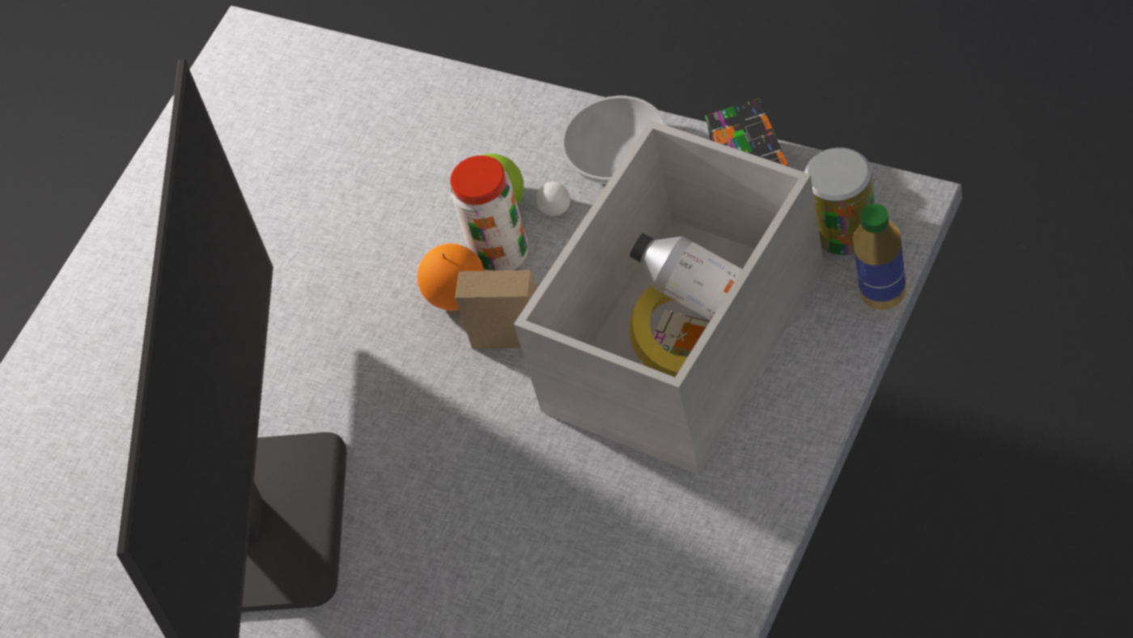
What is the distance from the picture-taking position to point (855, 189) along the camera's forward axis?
2.963 m

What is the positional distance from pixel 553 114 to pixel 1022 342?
870 mm

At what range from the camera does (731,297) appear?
9.291 feet

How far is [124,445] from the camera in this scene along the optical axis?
306.1 centimetres

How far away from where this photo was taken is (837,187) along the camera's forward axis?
2968mm

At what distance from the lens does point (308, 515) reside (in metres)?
2.954

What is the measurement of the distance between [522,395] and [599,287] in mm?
149

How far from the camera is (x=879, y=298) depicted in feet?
9.783

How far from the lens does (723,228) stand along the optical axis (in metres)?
3.073

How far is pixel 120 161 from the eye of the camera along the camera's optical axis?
4216 millimetres

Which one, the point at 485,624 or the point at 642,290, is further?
the point at 642,290

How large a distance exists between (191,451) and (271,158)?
676 mm

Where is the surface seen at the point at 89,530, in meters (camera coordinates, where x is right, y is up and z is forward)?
(-0.530, -0.235, 3.002)

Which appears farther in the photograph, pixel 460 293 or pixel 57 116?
pixel 57 116

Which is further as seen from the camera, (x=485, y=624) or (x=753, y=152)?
(x=753, y=152)

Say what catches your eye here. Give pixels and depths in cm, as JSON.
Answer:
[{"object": "bowl", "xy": [605, 134], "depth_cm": 320.2}, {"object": "box", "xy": [493, 305], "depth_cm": 298.4}]

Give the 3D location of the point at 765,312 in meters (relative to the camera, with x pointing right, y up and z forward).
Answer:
(0.216, 0.007, 2.929)

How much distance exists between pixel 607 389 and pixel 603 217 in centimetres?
20.2
